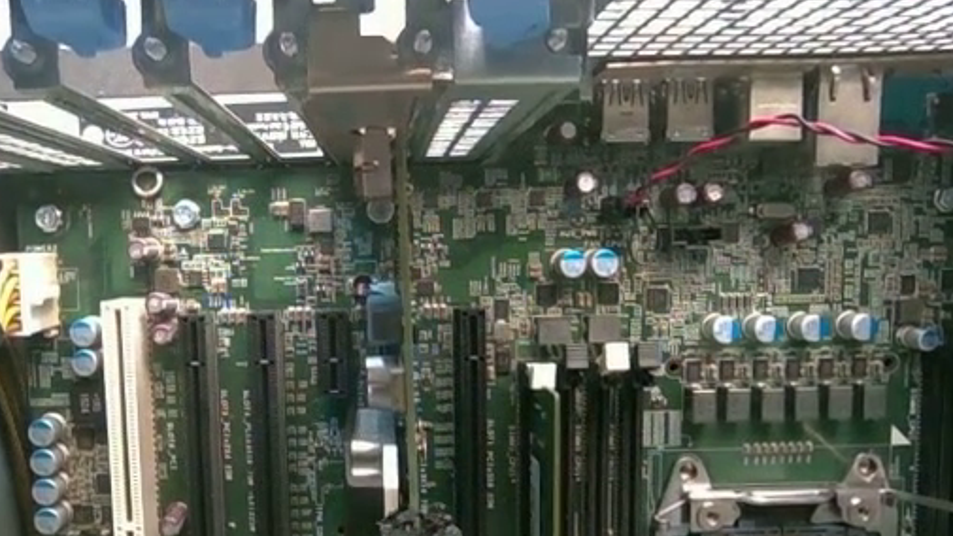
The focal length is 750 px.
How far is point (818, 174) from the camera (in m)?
0.221
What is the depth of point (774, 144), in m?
0.199
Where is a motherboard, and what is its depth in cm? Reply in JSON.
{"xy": [653, 406], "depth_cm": 22.7}
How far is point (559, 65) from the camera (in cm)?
11.3
